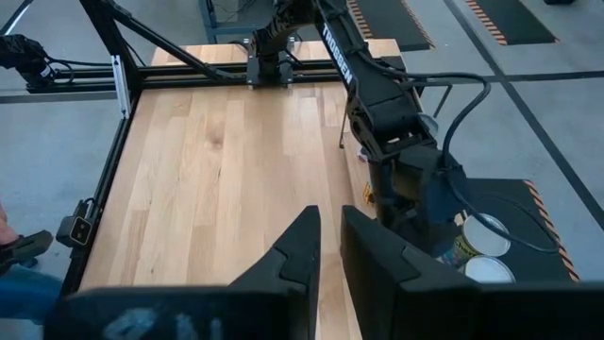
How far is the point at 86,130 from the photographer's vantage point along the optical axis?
1.849 metres

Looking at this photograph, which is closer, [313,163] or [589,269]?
[313,163]

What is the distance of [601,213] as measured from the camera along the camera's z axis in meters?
1.595

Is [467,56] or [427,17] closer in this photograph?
[467,56]

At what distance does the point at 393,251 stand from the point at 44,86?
102.9 cm

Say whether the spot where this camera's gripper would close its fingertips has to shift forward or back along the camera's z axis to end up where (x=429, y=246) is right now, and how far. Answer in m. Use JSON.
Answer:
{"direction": "forward", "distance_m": 0.274}

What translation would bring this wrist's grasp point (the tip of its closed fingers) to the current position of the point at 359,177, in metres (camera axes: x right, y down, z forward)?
(0.109, 0.000, 0.525)

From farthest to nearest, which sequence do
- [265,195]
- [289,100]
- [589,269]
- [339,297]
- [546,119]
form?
1. [546,119]
2. [589,269]
3. [289,100]
4. [265,195]
5. [339,297]

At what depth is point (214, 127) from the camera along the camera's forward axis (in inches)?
29.92

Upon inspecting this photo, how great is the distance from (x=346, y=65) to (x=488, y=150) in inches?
70.19

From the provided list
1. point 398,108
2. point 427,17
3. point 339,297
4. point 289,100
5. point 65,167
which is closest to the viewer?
point 398,108

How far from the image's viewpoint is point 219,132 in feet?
2.467

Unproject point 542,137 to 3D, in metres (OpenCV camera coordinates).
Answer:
(1.507, -0.191, 1.890)

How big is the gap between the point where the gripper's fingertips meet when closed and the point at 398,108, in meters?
0.303

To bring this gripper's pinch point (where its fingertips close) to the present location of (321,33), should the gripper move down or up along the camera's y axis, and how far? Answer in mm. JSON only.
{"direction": "up", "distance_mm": 209}

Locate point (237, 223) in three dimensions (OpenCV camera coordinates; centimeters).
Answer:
(-12.9, 11.2, 61.8)

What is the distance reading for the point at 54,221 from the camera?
4.964 ft

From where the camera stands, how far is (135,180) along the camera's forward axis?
2.205ft

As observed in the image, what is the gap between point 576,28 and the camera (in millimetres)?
2591

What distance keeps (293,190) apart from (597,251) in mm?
1715

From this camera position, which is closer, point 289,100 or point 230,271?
point 230,271

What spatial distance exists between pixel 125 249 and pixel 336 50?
0.528 m

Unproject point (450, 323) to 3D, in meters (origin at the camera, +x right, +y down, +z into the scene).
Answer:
(0.021, 0.022, 0.043)

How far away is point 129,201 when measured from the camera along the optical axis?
642 millimetres

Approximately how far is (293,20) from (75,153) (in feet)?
5.887

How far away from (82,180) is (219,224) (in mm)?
1456

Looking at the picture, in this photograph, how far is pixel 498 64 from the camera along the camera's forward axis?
7.545ft
